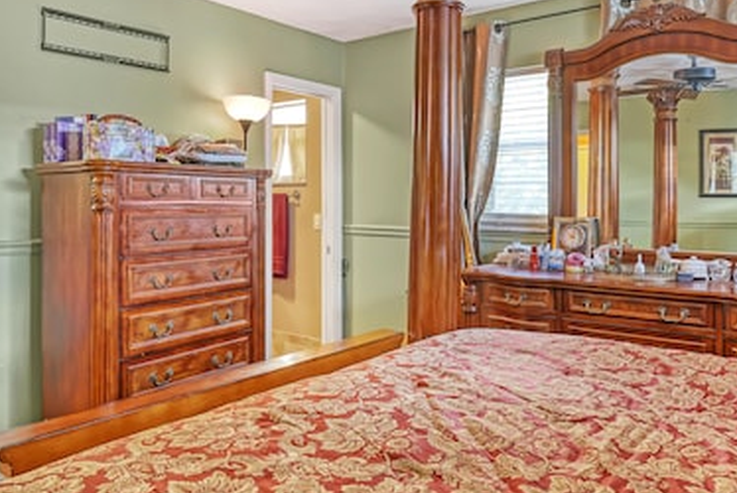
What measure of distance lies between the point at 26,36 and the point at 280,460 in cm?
271

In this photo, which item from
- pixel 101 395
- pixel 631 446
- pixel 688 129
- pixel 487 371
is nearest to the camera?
pixel 631 446

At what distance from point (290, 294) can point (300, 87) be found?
1663mm

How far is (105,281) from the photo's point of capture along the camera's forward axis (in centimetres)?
266

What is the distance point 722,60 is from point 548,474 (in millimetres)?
2789

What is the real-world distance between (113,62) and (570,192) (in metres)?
2.57

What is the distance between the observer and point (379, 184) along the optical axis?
453 centimetres

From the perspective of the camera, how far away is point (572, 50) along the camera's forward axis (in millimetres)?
3578

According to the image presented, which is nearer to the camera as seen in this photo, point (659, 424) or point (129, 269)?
point (659, 424)

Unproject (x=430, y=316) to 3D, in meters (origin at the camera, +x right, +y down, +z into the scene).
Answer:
(0.29, 0.32, 2.99)

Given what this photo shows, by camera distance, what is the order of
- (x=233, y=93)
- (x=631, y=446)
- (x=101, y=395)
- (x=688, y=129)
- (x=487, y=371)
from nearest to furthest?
(x=631, y=446)
(x=487, y=371)
(x=101, y=395)
(x=688, y=129)
(x=233, y=93)

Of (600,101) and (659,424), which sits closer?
(659,424)

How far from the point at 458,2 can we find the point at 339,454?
2.36 meters

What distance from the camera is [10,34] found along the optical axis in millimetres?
2878

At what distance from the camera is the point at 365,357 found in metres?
2.31

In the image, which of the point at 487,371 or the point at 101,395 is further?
the point at 101,395

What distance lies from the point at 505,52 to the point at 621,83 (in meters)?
0.75

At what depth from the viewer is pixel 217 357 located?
124 inches

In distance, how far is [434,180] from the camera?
9.70 ft

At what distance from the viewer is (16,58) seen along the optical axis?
291 centimetres

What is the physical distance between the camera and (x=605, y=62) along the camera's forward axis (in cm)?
341

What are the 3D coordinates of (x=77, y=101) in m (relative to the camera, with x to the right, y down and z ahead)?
(-1.47, -0.74, 3.15)

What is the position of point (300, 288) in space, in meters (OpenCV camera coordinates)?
(-0.54, 0.32, 5.02)
